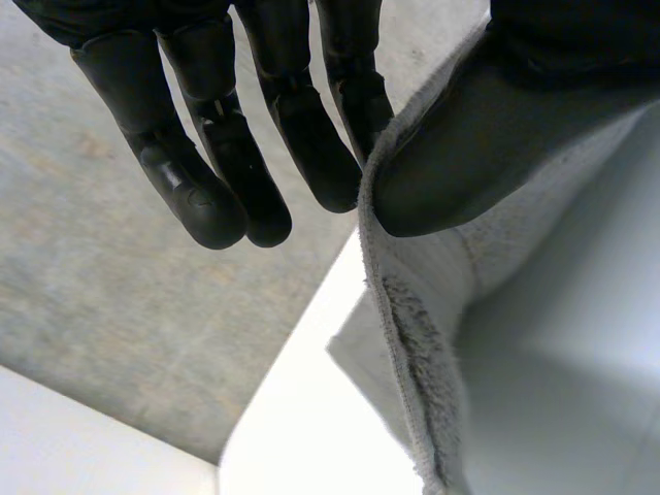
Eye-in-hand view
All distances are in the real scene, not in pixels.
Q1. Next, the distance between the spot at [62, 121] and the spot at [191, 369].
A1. 0.409m.

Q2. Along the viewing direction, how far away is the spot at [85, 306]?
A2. 0.582m.

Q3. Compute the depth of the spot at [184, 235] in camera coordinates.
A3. 0.621m.

